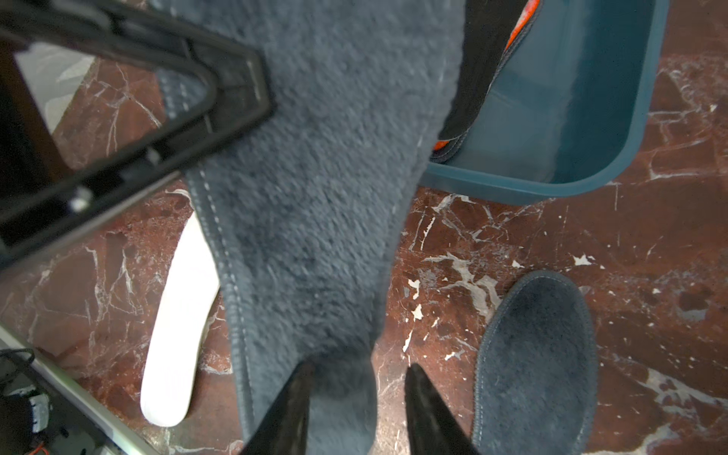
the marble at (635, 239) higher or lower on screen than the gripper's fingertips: higher
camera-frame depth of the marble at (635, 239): 8.3 in
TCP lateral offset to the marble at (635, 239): 9.0 in right
